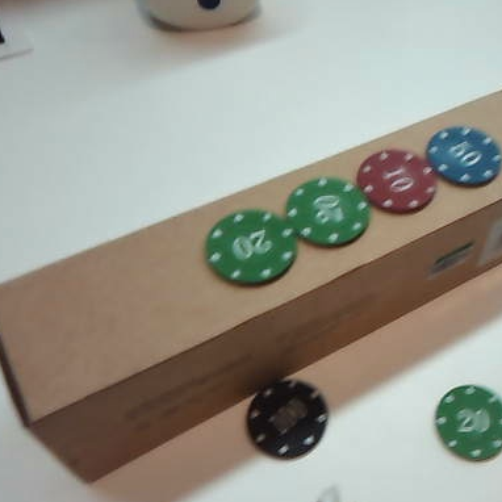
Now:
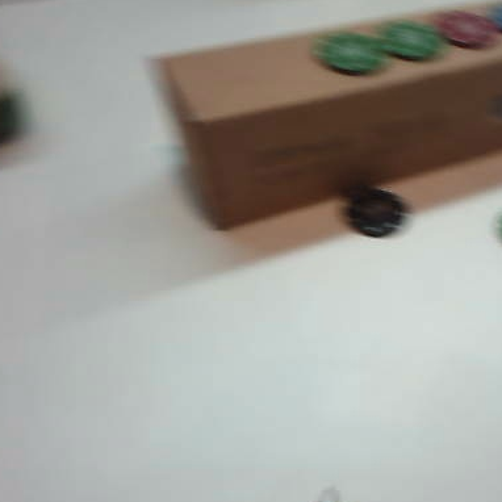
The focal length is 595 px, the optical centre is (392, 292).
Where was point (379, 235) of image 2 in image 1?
[289, 456]
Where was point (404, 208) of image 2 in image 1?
[321, 407]
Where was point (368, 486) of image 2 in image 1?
out of view
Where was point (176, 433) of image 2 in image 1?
out of view
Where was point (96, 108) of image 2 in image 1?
out of view
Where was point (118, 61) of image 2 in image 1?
out of view
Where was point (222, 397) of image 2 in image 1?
out of view
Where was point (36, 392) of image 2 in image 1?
out of view
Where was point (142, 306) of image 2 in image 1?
out of view
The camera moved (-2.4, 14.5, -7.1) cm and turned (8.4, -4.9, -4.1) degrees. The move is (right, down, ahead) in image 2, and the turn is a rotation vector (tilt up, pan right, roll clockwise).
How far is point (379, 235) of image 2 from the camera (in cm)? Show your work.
Match in image 1: (289, 456)
Lens distortion: small
Without the rotation = (289, 456) rotated by (-8.4, 4.9, 4.1) degrees = (322, 545)
Parallax in y = 545 − 235 = 310 px
Pixels from centre = 545 − 292 = 253 px
Depth = (focal length × move down − pixels from centre × move ahead) ÷ parallax = (595 × 14.5 − 253 × (-7.1)) ÷ 310 = (8627.5 − (-1796.3)) ÷ 310 = 10423.8 ÷ 310 = 33.6 cm
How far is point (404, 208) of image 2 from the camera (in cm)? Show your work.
Match in image 1: (321, 407)
Lens distortion: small
Without the rotation = (321, 407) rotated by (-8.4, 4.9, 4.1) degrees = (359, 496)
Parallax in y = 496 − 208 = 288 px
Pixels from centre = 496 − 292 = 204 px
Depth = (focal length × move down − pixels from centre × move ahead) ÷ parallax = (595 × 14.5 − 204 × (-7.1)) ÷ 288 = (8627.5 − (-1448.4)) ÷ 288 = 10075.9 ÷ 288 = 35.0 cm
